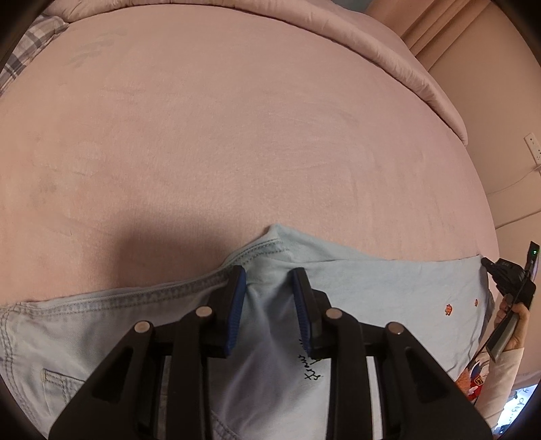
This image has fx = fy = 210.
Between the surface at (265, 111) and the surface at (322, 346), the nearer to the camera turns out to be the surface at (322, 346).
In camera coordinates, the surface at (134, 301) has a depth of 0.090 metres.
Between the surface at (258, 281) and the surface at (364, 175), the nearer to the camera turns out to be the surface at (258, 281).
